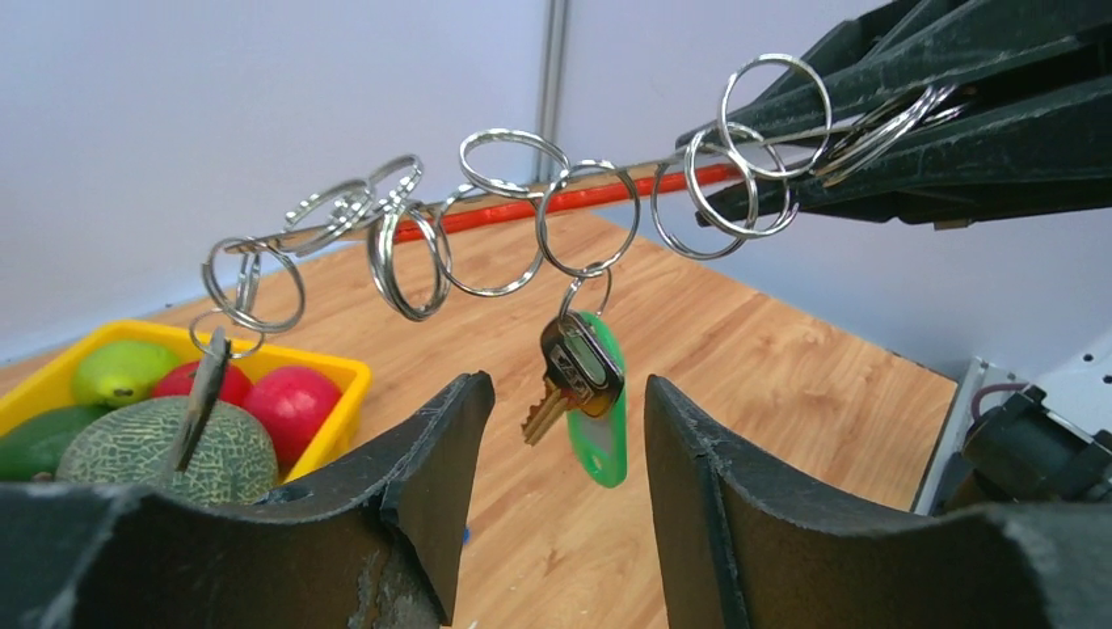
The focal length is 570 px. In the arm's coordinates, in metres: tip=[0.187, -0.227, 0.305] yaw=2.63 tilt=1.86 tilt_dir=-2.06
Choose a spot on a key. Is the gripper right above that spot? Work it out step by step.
Key: at (567, 374)
Spot straight below the gripper: (560, 386)
Error right in the picture ≈ 0.001 m
Error up in the picture ≈ -0.010 m, after correcting for the viewing angle (in raw pixels, the point is above the landing spot)
Picture right, in the arm's axes = (cos(yaw), sin(yaw)) = (cos(2.63), sin(2.63)) = (-0.872, 0.490)
Picture up, in the arm's axes = (-sin(yaw), cos(yaw)) = (-0.490, -0.872)
Move = error right * picture right + error up * picture up = 0.001 * (-0.872, 0.490) + (-0.010) * (-0.490, -0.872) = (0.004, 0.009) m
Goal = tip + move = (0.187, -0.227) + (0.004, 0.009) = (0.191, -0.218) m
Distance to move = sqrt(0.004^2 + 0.009^2) = 0.010 m
Lined up (within 0.02 m)? 0.010 < 0.02, so yes
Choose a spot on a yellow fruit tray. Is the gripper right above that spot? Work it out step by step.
Yellow fruit tray: at (344, 374)
Spot straight below the gripper: (560, 386)
Error right in the picture ≈ -0.171 m
Error up in the picture ≈ 0.263 m
Picture right, in the arm's axes = (cos(yaw), sin(yaw)) = (cos(2.63), sin(2.63)) = (-0.872, 0.490)
Picture up, in the arm's axes = (-sin(yaw), cos(yaw)) = (-0.490, -0.872)
Move = error right * picture right + error up * picture up = -0.171 * (-0.872, 0.490) + 0.263 * (-0.490, -0.872) = (0.020, -0.313) m
Goal = tip + move = (0.187, -0.227) + (0.020, -0.313) = (0.207, -0.540) m
Distance to move = sqrt(0.020^2 + (-0.313)^2) = 0.314 m
Lined up (within 0.02 m)? 0.314 >= 0.02, so no
